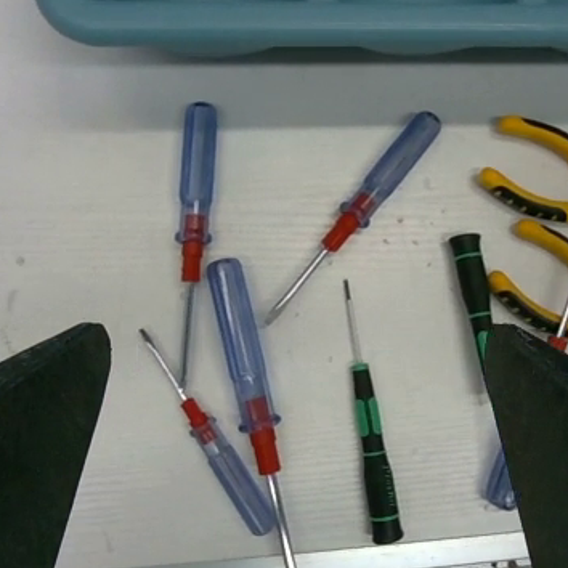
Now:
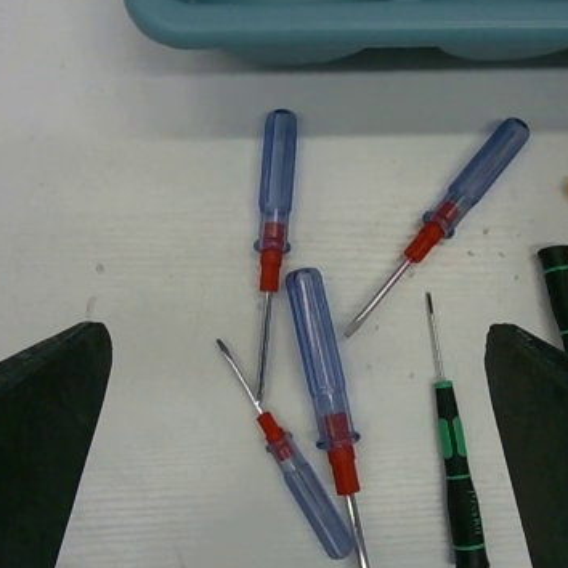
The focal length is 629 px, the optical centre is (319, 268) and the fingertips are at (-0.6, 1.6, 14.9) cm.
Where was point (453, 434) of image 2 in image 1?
[368, 414]
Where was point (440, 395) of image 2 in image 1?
[357, 377]
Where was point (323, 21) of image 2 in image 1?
[235, 22]
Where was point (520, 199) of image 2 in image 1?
[432, 189]
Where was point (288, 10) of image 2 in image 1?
[200, 10]
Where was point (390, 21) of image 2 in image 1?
[306, 21]
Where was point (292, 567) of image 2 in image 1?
[217, 544]
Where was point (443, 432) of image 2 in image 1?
[360, 412]
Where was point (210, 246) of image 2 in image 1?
[132, 237]
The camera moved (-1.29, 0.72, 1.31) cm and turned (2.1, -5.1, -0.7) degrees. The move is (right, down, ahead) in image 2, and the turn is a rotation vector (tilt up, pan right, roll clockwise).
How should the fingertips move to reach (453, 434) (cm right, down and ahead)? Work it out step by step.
Same point in image 1: (368, 414)
Lens distortion: small
Corrected for the turn = (368, 414) rotated by (-2.1, 5.1, 0.7) degrees = (424, 441)
Disparity in x = 424 - 453 = -29 px
Pixels from centre = 424 - 319 = 105 px
Depth = (focal length × move right - pixels from centre × move ahead) / disparity = (629 × (-1.29) - 105 × 1.31) / (-29) = (-811.41 - 137.55) / (-29) = -948.96 / (-29) = 32.7 cm
Right of the camera = (x - centre x) × depth / focal length = (453 - 319) × 32.7 / 629 = 7.0 cm
Down from the camera = (y - centre y) × depth / focal length = (434 - 268) × 32.7 / 629 = 8.6 cm
From the fingertips = (right, down, depth) - fingertips = (7.0, 8.6, 32.7) - (-0.6, 1.6, 14.9) = (7.6, 7.0, 17.8) cm
Between the fingers? no
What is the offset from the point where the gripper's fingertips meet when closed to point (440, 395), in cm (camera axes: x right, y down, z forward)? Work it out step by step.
Same point in image 1: (357, 377)
Lens distortion: small
Corrected for the turn = (357, 377) rotated by (-2.1, 5.1, 0.7) degrees = (413, 403)
Disparity in x = 413 - 440 = -27 px
Pixels from centre = 413 - 319 = 94 px
Depth = (focal length × move right - pixels from centre × move ahead) / disparity = (629 × (-1.29) - 94 × 1.31) / (-27) = (-811.41 - 123.14) / (-27) = -934.55 / (-27) = 34.6 cm
Right of the camera = (x - centre x) × depth / focal length = (440 - 319) × 34.6 / 629 = 6.7 cm
Down from the camera = (y - centre y) × depth / focal length = (395 - 268) × 34.6 / 629 = 7.0 cm
From the fingertips = (right, down, depth) - fingertips = (6.7, 7.0, 34.6) - (-0.6, 1.6, 14.9) = (7.3, 5.4, 19.7) cm
Between the fingers? no
